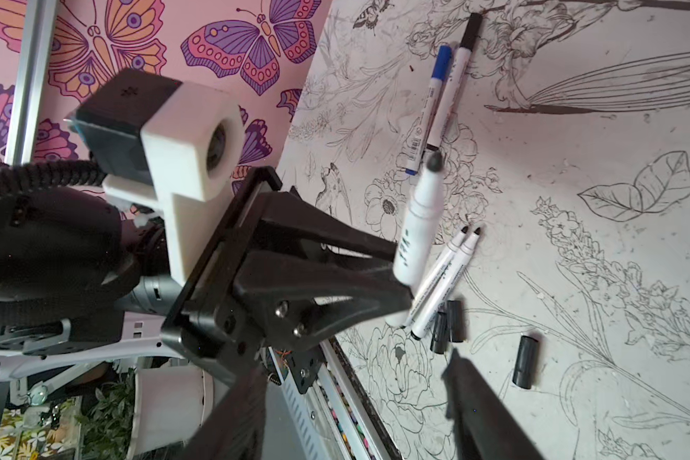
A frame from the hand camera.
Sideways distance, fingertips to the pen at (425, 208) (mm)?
Right by 28 mm.
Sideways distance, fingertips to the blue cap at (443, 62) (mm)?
Right by 100 mm.
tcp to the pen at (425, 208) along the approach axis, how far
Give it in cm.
5.0 cm.
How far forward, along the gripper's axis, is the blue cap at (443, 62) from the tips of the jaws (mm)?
335 mm.
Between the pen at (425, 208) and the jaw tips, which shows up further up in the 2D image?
The pen at (425, 208).
